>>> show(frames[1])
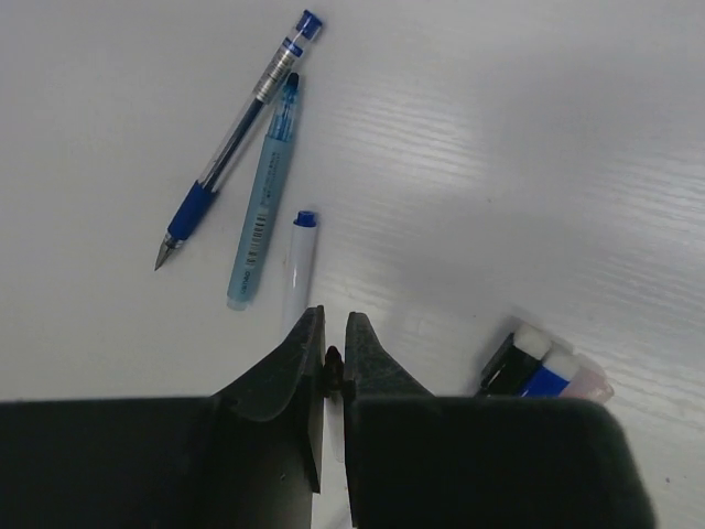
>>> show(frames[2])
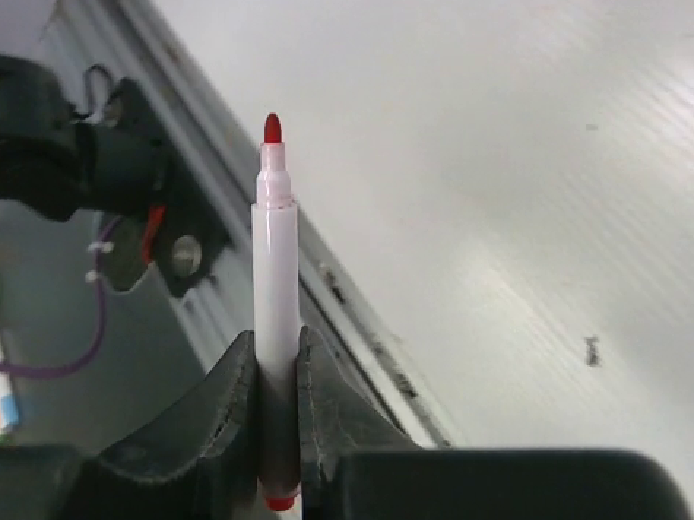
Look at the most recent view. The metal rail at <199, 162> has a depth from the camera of 0.415 meters.
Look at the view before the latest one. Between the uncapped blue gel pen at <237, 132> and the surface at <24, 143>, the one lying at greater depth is the surface at <24, 143>.
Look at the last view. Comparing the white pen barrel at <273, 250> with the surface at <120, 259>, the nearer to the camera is the white pen barrel at <273, 250>.
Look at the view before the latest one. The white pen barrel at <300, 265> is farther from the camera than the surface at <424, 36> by 0.037 meters.
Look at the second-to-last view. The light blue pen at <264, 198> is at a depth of 0.182 meters.
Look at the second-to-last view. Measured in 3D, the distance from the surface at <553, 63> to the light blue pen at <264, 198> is 0.118 meters.
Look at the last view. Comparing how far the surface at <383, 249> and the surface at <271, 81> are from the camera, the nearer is the surface at <383, 249>.
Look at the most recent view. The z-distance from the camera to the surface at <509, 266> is 0.268 meters.
